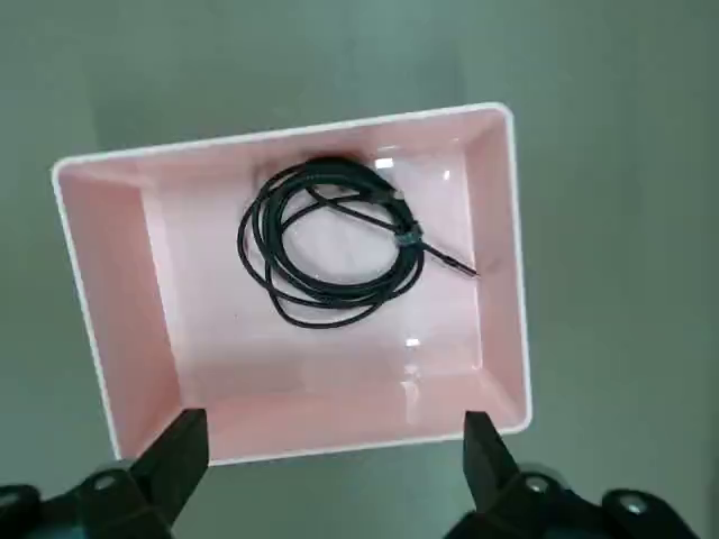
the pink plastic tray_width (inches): 12.7
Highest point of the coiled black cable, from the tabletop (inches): 0.9
